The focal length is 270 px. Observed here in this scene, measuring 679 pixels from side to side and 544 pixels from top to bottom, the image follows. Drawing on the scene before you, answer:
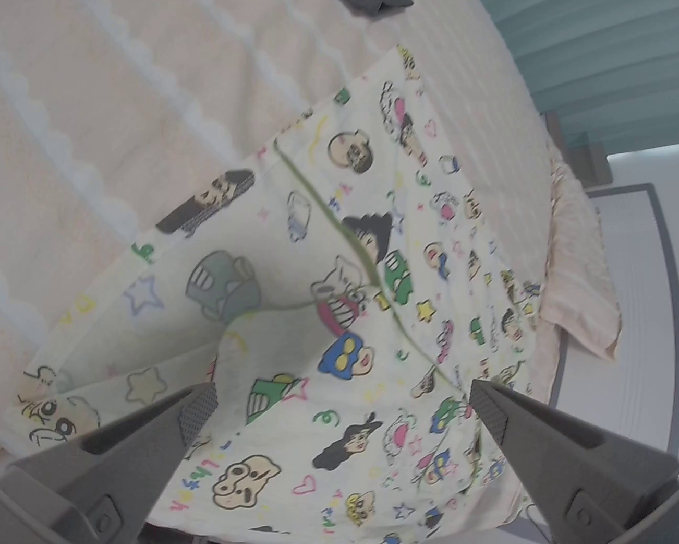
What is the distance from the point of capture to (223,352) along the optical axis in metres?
0.153

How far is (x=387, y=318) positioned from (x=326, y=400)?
8.6cm

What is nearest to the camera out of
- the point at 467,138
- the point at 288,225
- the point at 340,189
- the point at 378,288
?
the point at 288,225

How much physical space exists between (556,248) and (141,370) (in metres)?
0.897

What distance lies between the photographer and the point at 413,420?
254 millimetres

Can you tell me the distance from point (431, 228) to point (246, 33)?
251 millimetres

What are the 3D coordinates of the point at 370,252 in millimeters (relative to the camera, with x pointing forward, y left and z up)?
(203, -23, 15)

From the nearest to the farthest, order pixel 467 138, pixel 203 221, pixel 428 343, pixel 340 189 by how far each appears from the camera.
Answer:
pixel 203 221, pixel 340 189, pixel 428 343, pixel 467 138

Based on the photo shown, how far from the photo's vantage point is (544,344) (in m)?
0.632

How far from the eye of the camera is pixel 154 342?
0.129 m

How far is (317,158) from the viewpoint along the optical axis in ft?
0.622

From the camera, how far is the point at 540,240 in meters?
0.593

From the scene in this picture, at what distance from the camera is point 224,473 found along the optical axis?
5.58 inches

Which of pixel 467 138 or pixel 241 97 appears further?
pixel 467 138

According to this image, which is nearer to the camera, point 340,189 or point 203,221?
point 203,221

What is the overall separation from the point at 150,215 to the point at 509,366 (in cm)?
50.9

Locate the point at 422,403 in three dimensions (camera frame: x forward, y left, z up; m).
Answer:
(0.263, -0.087, -0.139)

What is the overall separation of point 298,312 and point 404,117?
23.3cm

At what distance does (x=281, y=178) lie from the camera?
0.579ft

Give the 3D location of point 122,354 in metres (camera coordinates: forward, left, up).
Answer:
(0.118, 0.115, -0.045)

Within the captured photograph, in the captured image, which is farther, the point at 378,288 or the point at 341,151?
the point at 378,288

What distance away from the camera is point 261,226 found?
0.551 feet

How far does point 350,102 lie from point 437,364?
0.900ft
